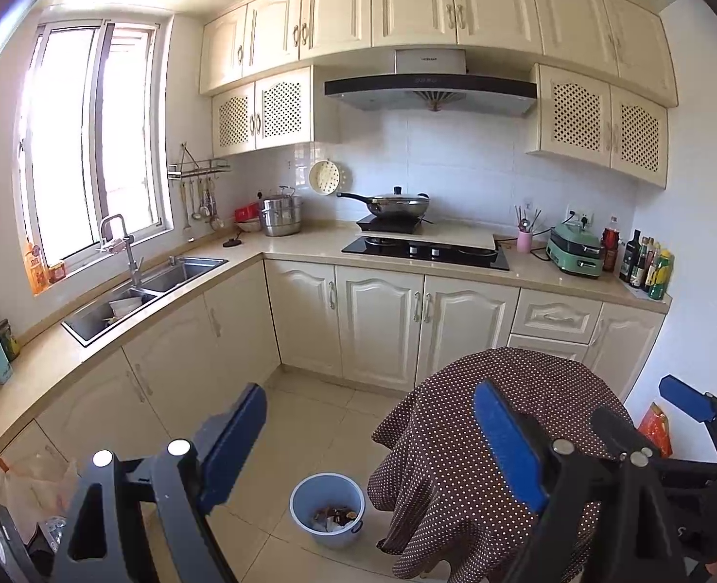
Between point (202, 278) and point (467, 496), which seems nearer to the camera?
point (467, 496)

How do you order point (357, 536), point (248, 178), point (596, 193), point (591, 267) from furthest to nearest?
point (248, 178) → point (596, 193) → point (591, 267) → point (357, 536)

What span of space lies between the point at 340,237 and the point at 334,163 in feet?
1.616

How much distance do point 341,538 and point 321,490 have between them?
8.59 inches

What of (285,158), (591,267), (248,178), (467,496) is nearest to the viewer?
(467,496)

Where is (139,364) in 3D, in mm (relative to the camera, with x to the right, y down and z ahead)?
(-771, 245, 817)

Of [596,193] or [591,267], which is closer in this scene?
[591,267]

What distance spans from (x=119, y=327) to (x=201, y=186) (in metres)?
1.150

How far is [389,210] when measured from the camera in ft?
4.472

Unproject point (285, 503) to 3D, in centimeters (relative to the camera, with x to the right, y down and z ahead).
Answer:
(-31.7, 87.8, 98.9)

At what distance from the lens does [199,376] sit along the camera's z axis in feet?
3.648

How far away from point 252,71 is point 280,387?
1.819m

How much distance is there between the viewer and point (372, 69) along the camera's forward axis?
1.270 metres

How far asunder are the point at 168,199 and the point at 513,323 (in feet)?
6.197

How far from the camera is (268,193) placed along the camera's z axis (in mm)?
1965

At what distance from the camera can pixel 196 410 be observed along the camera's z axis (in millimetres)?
1093

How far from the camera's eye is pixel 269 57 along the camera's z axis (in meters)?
1.158

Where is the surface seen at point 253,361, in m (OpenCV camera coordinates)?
(-0.561, 0.365, 1.486)

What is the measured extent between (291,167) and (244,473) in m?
1.799

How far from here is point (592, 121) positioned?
34.14 inches

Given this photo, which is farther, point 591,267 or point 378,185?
point 378,185

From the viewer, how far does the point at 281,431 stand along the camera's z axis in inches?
54.10

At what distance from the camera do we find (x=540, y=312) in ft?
3.569
